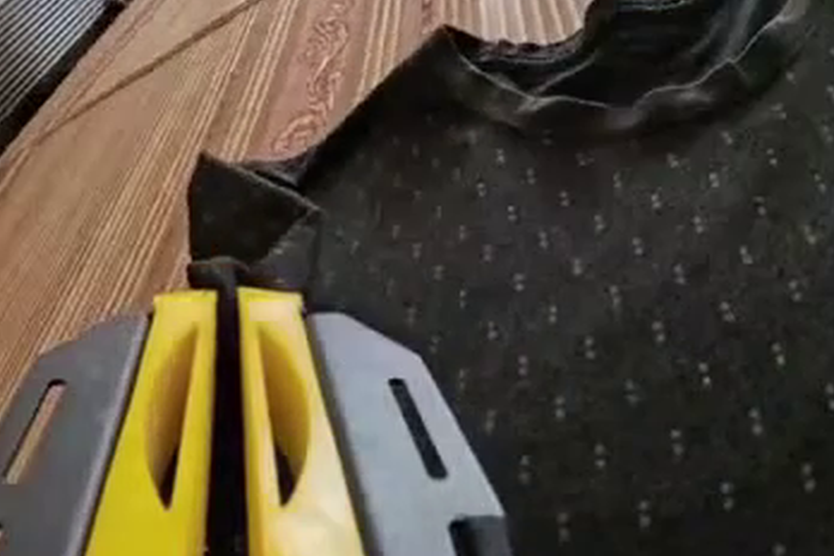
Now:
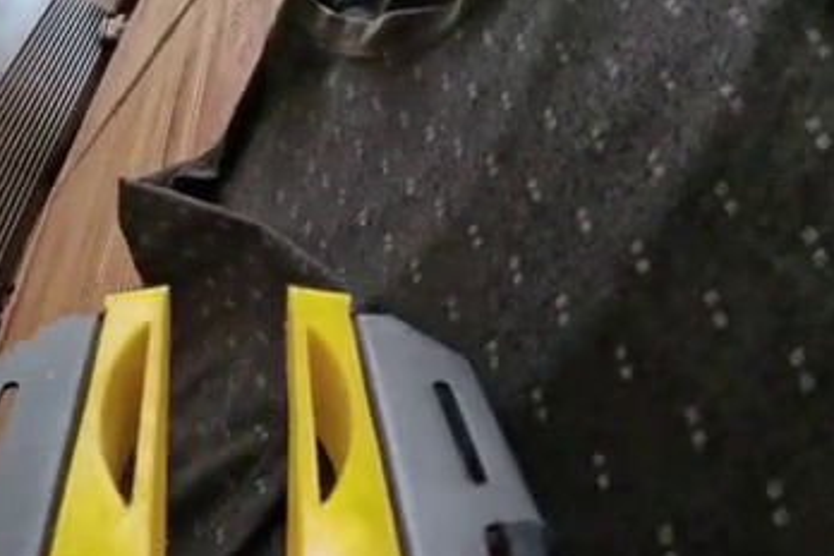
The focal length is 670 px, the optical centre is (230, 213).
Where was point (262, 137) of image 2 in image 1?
[363, 164]
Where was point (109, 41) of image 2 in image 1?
[115, 4]
